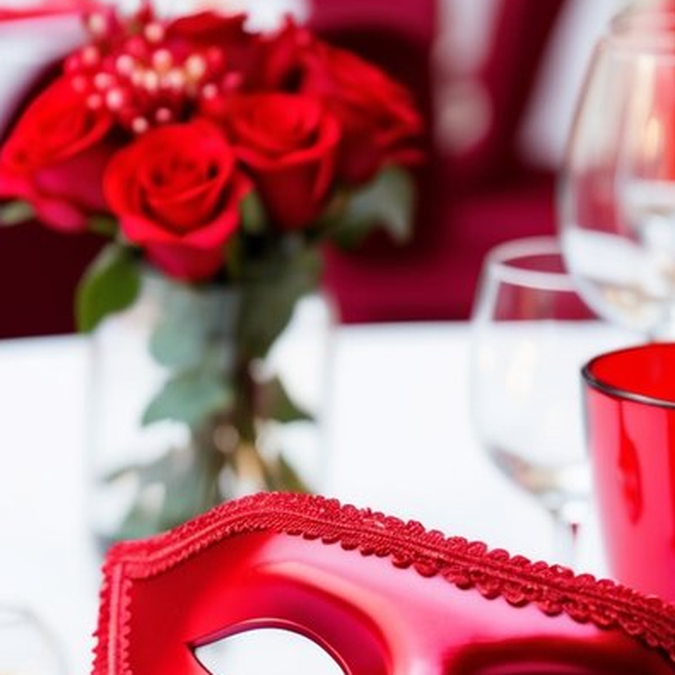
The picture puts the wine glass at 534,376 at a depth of one hundred five centimetres.
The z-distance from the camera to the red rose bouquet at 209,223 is one hundred seven centimetres.
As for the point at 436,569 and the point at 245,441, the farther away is the point at 245,441.
